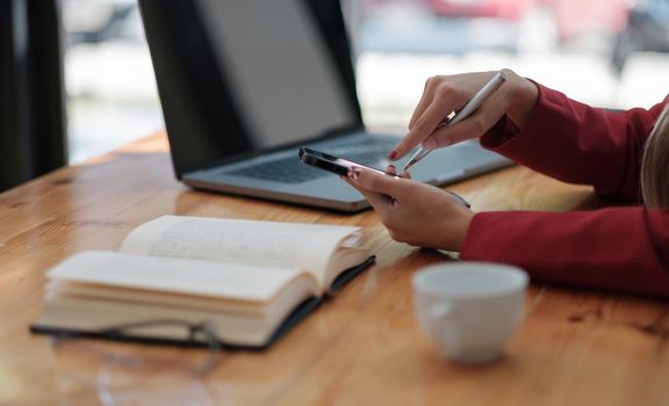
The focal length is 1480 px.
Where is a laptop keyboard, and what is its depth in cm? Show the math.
Position in the image: (310, 173)
Opposite edges: (225, 173), (394, 144)
Size in pixels = √((394 - 225)² + (173 - 144)²) = 171 px
True size ≈ 18.8 cm
Distance from the camera = focal length × true size / size in pixels = 1480 × 18.8 / 171 = 162.7 cm
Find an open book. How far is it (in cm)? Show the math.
Position in the image: (201, 281)
Opposite edges: (45, 302), (373, 258)
Size in pixels = √((373 - 45)² + (302 - 258)²) = 331 px
True size ≈ 25.3 cm
Distance from the camera = focal length × true size / size in pixels = 1480 × 25.3 / 331 = 113.1 cm
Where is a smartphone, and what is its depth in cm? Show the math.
Position in the image: (345, 165)
Opposite edges: (299, 153), (468, 203)
Size in pixels = √((468 - 299)² + (203 - 153)²) = 176 px
True size ≈ 15.1 cm
Distance from the camera = focal length × true size / size in pixels = 1480 × 15.1 / 176 = 127.0 cm
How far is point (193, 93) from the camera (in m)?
1.614
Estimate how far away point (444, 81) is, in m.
1.392
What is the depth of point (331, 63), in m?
1.854
